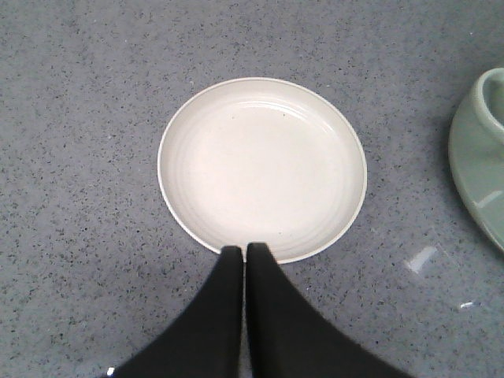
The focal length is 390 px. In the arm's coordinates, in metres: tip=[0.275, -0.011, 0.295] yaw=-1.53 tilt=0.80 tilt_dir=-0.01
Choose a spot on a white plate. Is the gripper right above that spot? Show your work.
White plate: pixel (261, 161)
Going straight down, the gripper lands at: (223, 319)
Gap right in the image ≈ 0.034 m
Gap up in the image ≈ 0.146 m
Image right, in the arm's axes = (cos(yaw), sin(yaw)) = (cos(-1.53), sin(-1.53)) = (0.041, -0.999)
Image up, in the arm's axes = (-sin(yaw), cos(yaw)) = (0.999, 0.041)
Move = gap right × image right + gap up × image up = 0.034 × (0.041, -0.999) + 0.146 × (0.999, 0.041) = (0.147, -0.028) m
Target = tip + move = (0.275, -0.011) + (0.147, -0.028) = (0.422, -0.039) m
Distance to move = √(0.147² + (-0.028)²) = 0.150 m
Lined up (within 0.02 m)? 0.150 ≥ 0.02, so no
